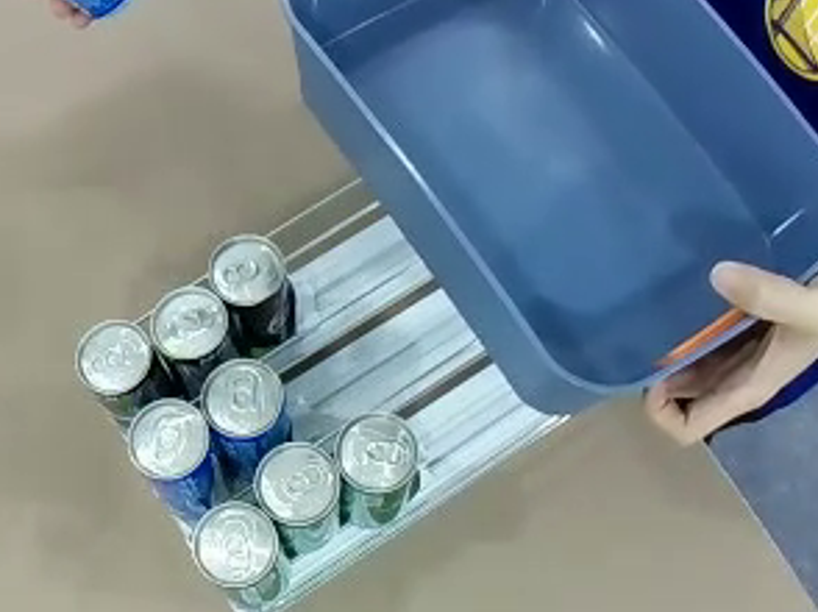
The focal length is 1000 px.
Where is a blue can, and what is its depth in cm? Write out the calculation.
Location: (243, 393)
Endpoints: (232, 363), (261, 456)
Apparent size = sqrt((261 - 232)^2 + (456 - 363)^2) = 97 px
Actual size ≈ 6.1 cm
Distance = focal length * actual size / apparent size = 1000 * 6.1 / 97 = 62.9 cm
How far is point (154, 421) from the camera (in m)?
0.62
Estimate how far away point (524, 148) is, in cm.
55.9
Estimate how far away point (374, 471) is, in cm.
60.9
